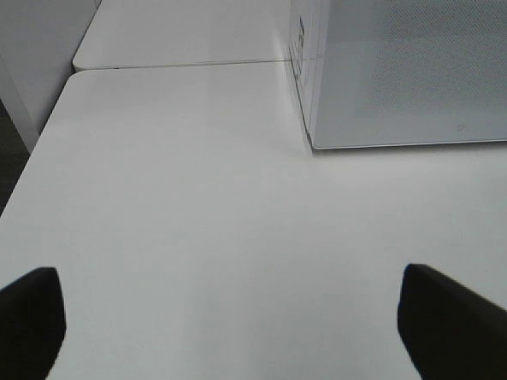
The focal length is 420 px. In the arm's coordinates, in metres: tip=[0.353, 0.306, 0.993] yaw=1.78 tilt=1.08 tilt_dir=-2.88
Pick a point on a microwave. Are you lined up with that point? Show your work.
Microwave: at (392, 72)
Going straight down, the gripper lands: below the image
Gap right in the image ≈ 0.160 m
Gap up in the image ≈ 0.331 m
Image right, in the arm's axes = (cos(yaw), sin(yaw)) = (cos(1.78), sin(1.78)) = (-0.208, 0.978)
Image up, in the arm's axes = (-sin(yaw), cos(yaw)) = (-0.978, -0.208)
Move = gap right × image right + gap up × image up = 0.160 × (-0.208, 0.978) + 0.331 × (-0.978, -0.208) = (-0.357, 0.088) m
Target = tip + move = (0.353, 0.306) + (-0.357, 0.088) = (-0.004, 0.394) m
Distance to move = √((-0.357)² + 0.088²) = 0.368 m
Lined up (within 0.02 m)? 0.368 ≥ 0.02, so no
